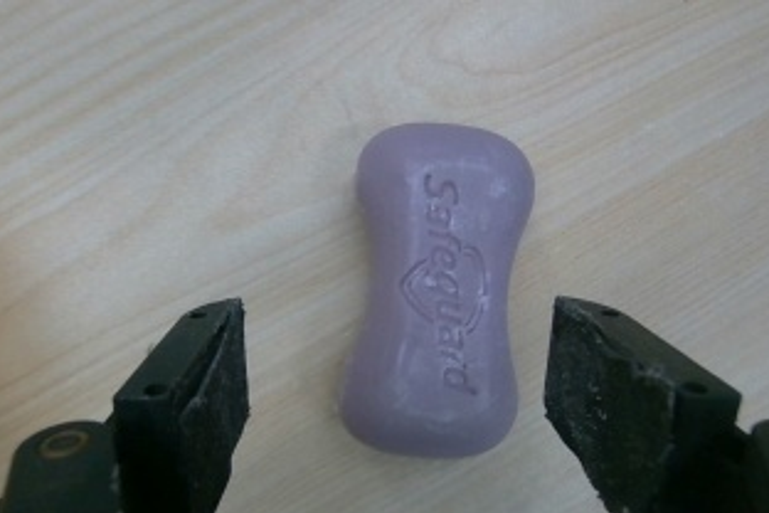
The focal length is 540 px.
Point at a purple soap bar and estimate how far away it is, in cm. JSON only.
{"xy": [444, 178], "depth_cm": 14.7}
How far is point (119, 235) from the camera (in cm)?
16.7
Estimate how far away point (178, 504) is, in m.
0.071
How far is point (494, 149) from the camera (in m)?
0.152
